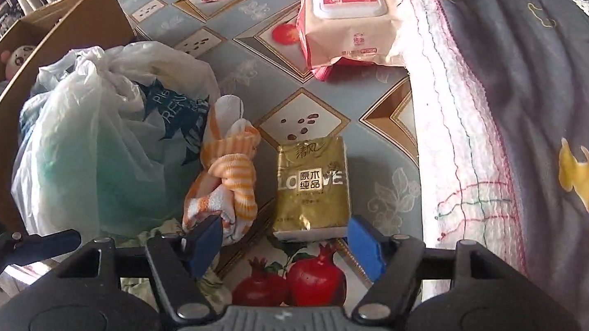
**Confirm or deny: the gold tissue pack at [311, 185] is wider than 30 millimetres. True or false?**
true

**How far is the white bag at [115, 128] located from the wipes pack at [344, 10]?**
roughly 24.9 centimetres

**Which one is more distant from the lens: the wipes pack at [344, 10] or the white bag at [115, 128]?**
the wipes pack

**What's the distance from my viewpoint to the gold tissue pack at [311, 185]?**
roughly 21.6 centimetres

